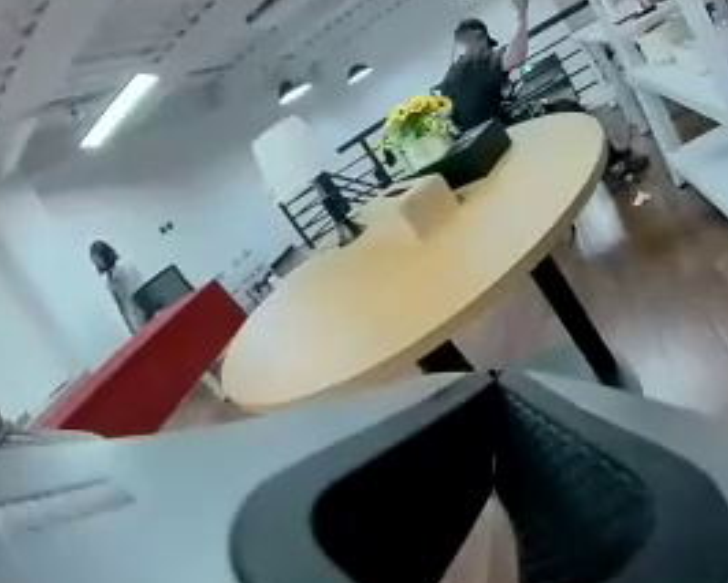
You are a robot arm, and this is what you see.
> Is it the case that pixel x=192, y=217 lies farther from the camera than pixel x=699, y=171? (Y/N)
Y.
> Range to pixel x=247, y=225? Use feet. Leave out the unit.
16.6
> Say which is more distant from the camera: pixel x=458, y=1 or pixel x=332, y=296.
pixel x=458, y=1
> How far is pixel x=228, y=244 from where the picture was taken? Use feet. Leave out the unit.
16.5
> Tell me the distance between the camera and pixel x=157, y=244. Use feet. Leave out the unit.
15.8
> How far are pixel x=458, y=1 and pixel x=332, y=296 from each other? Use feet. Leave out the unit.
14.3
> Calculate the distance from pixel x=699, y=171 to pixel x=247, y=225. Use feet. Leave out the unit.
15.6
> Please estimate how far pixel x=157, y=244 lies from pixel x=192, y=217. Use feet. Leave out the unit.
1.6
